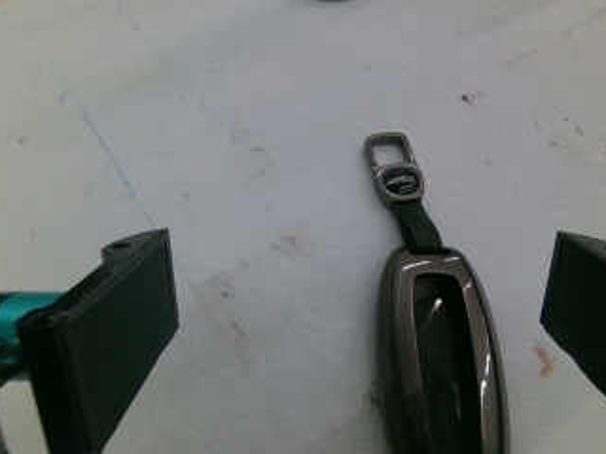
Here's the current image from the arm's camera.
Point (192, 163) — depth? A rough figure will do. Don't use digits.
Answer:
twenty centimetres
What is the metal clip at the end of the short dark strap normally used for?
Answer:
It is normally used to attach the item to a key ring, a bag or a belt loop.
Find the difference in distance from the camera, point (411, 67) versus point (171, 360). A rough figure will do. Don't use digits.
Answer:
eight centimetres
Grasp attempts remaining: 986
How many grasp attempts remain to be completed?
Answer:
There are 986 grasp attempts remaining.
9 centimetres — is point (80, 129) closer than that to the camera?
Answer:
no
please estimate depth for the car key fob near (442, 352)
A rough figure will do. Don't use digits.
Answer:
fourteen centimetres
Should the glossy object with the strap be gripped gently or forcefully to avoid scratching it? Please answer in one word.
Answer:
Gently
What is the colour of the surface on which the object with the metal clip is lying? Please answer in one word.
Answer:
White
